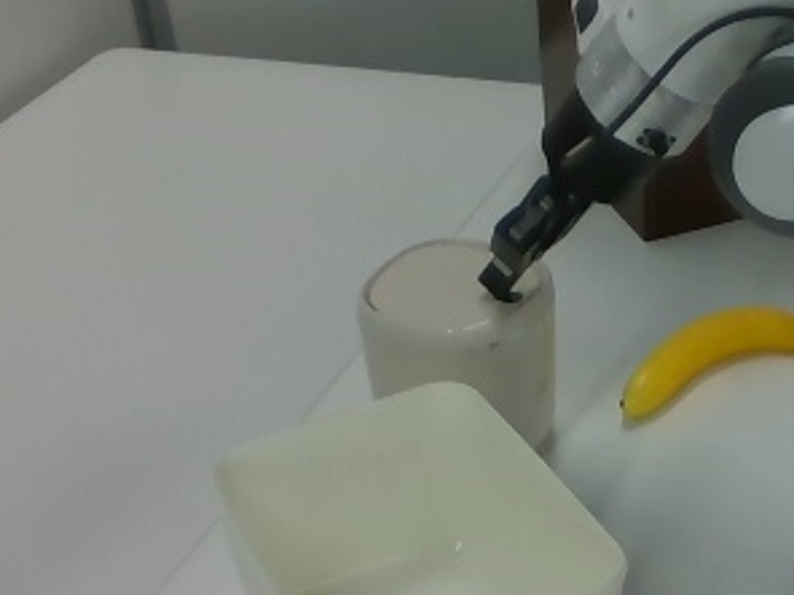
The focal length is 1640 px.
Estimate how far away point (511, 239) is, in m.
1.063
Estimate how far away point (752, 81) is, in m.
0.898
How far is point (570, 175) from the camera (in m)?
1.045
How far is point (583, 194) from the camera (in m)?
1.052
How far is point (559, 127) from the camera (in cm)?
104.3
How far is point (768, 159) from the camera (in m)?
0.885
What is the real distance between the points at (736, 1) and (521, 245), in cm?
21.6
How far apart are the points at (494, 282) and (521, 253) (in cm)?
8.5
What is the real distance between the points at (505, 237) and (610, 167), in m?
0.084
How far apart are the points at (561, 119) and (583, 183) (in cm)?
4.3
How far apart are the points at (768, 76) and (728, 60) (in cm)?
8.9
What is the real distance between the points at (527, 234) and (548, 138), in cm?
6.3
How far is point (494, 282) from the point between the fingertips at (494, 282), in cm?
1.7
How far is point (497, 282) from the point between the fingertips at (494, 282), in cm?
2.0
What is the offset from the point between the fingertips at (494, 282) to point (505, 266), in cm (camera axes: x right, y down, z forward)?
0.8, -0.8, -2.8
